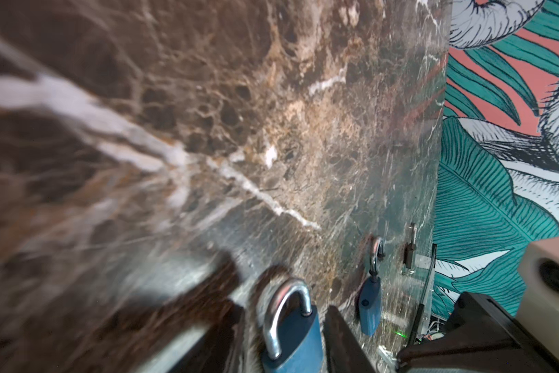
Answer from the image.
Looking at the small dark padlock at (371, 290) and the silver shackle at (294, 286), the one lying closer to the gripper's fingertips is the silver shackle.
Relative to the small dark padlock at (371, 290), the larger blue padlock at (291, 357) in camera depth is closer.
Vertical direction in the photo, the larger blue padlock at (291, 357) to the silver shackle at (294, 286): up.
